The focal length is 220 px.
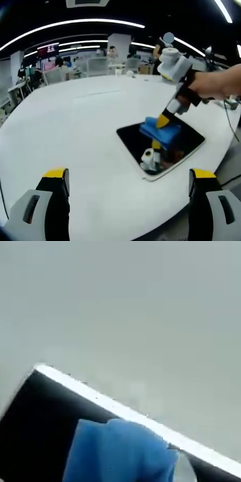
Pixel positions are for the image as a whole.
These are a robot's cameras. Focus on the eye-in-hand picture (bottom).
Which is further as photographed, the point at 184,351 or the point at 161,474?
the point at 184,351

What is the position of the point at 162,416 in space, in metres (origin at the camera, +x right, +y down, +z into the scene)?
(0.028, 0.036, 0.143)

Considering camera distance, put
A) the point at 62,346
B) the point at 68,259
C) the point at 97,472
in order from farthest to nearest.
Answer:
the point at 68,259, the point at 62,346, the point at 97,472

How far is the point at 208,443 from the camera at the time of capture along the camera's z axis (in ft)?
0.42

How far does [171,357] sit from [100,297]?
90 mm

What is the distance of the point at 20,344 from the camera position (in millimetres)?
197

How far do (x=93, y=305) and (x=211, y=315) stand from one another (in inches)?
4.13

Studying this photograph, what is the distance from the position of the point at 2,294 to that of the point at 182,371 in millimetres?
233

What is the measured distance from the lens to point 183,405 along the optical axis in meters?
0.14

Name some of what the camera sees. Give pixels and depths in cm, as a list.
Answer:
- blue cleaning cloth (117, 456): 10.5 cm

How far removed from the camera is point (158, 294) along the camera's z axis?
19.3 centimetres

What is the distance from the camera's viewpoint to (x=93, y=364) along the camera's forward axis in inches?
6.75

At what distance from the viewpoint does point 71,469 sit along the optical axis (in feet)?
0.38

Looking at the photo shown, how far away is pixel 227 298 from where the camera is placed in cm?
17.9

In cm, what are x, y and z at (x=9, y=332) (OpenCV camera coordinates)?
(-11.4, -3.3, 20.9)

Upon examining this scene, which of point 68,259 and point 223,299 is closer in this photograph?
point 223,299

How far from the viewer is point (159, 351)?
167 mm

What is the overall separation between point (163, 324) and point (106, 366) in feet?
0.19
